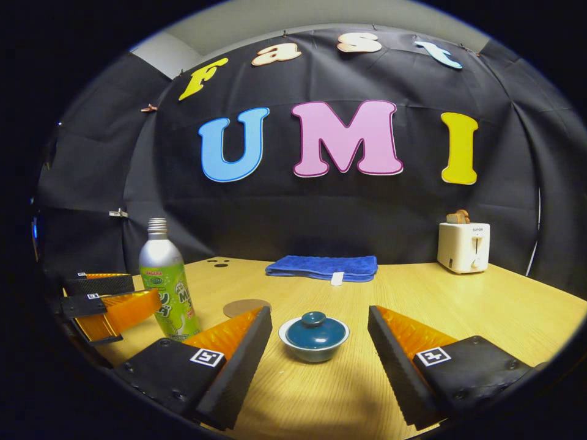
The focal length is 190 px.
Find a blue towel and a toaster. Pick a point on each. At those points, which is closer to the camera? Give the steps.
Blue towel: at (324, 268), depth ≈ 60.0 cm
Toaster: at (465, 245), depth ≈ 44.3 cm
Compare the depths: 44.3 < 60.0
Closer to the camera: toaster
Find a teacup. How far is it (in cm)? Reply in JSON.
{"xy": [314, 348], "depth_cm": 16.3}
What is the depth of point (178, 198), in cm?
75.2
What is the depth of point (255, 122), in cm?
61.4
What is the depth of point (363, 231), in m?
0.67
